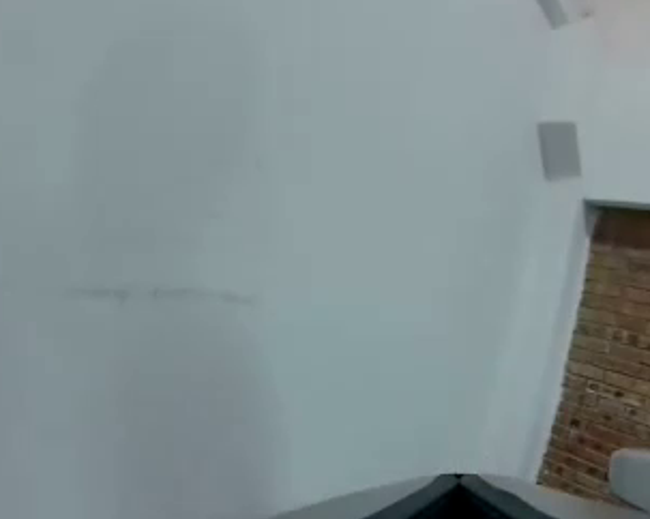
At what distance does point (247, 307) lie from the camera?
536 mm

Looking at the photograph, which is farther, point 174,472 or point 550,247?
point 550,247

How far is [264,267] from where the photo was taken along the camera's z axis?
0.55m

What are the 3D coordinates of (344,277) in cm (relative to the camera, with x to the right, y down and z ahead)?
(3.5, 3.4, 62.5)

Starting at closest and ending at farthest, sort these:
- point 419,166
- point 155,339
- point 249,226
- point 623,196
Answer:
point 155,339 → point 249,226 → point 419,166 → point 623,196

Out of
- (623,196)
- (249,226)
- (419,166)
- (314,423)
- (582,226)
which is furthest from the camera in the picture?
(582,226)

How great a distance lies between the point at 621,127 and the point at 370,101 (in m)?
1.00

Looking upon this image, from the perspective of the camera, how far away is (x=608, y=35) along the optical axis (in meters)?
0.90

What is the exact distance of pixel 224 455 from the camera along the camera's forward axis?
1.686ft

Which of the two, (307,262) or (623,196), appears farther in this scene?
(623,196)

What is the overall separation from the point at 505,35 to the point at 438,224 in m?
0.66

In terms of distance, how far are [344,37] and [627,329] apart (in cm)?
128.7

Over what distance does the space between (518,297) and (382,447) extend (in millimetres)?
712

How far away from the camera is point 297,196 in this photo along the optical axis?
56.5cm

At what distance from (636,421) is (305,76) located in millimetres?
1467

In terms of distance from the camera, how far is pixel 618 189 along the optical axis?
32.86 inches

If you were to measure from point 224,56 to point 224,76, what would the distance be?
0.03 meters

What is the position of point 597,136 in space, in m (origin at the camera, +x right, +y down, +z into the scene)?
(0.955, -0.525, 0.914)

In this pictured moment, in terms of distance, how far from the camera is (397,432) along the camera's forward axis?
0.73m

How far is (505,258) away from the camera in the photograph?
930 millimetres

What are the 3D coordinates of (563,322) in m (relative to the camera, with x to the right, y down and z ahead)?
(0.867, 0.217, 0.961)

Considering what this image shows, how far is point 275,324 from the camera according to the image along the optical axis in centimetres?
56.1

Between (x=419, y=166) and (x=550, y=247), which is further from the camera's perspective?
(x=550, y=247)
